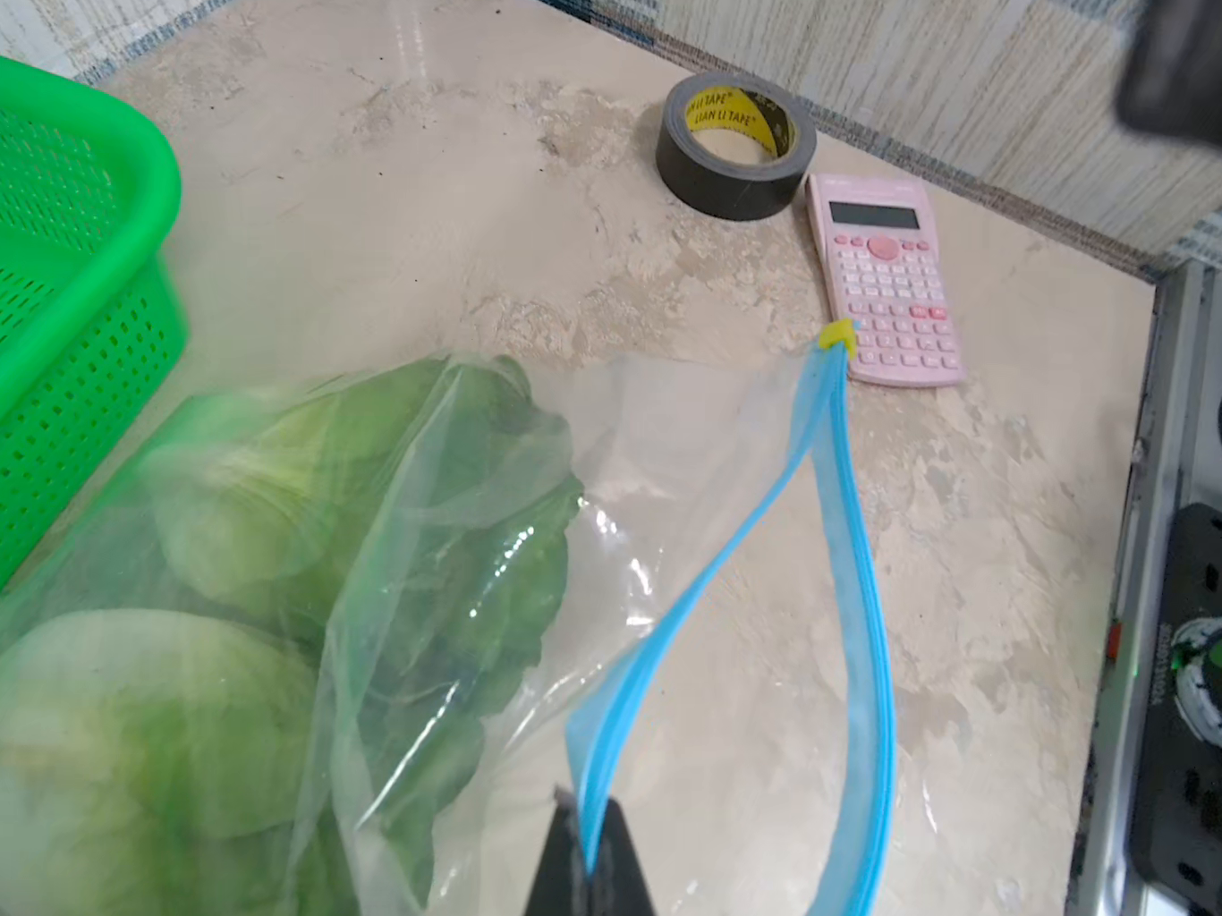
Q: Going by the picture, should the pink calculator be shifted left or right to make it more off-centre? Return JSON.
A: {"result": "right"}
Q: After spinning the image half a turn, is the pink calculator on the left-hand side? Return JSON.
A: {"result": "yes"}
